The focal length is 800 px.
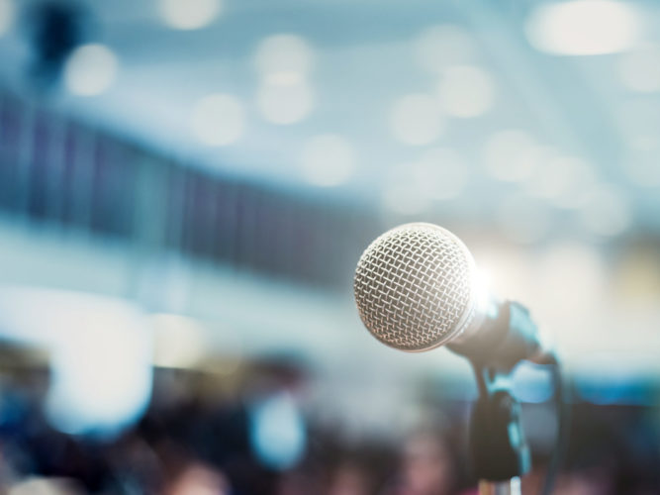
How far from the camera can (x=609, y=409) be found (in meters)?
12.3

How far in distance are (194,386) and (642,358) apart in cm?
747

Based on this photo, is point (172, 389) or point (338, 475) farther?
point (172, 389)

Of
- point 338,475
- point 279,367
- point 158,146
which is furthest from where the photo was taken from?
point 158,146

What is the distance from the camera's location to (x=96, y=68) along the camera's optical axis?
25.2 feet

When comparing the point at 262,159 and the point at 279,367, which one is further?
the point at 262,159

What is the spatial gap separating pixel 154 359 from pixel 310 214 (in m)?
4.02

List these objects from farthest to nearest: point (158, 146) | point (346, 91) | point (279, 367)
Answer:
point (158, 146)
point (346, 91)
point (279, 367)

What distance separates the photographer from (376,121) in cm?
910

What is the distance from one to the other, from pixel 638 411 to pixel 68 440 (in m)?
9.14

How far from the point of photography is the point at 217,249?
12.0 metres

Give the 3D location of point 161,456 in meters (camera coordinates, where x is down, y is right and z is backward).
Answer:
(1.38, -1.11, -5.30)

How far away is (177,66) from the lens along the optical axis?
769 centimetres

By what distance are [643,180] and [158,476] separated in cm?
773

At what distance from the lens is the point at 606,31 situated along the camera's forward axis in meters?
6.30

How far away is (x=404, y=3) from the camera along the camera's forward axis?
6.08m

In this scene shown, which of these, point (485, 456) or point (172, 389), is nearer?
point (485, 456)

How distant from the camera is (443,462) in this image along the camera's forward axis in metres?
4.71

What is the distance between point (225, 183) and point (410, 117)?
4053 millimetres

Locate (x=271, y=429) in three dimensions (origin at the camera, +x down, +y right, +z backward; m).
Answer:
(1.13, -0.36, -5.03)

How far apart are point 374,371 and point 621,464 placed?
389 inches

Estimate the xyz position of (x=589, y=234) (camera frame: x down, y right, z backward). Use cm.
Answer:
(-23, 450, -1390)

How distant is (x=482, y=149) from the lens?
991 centimetres
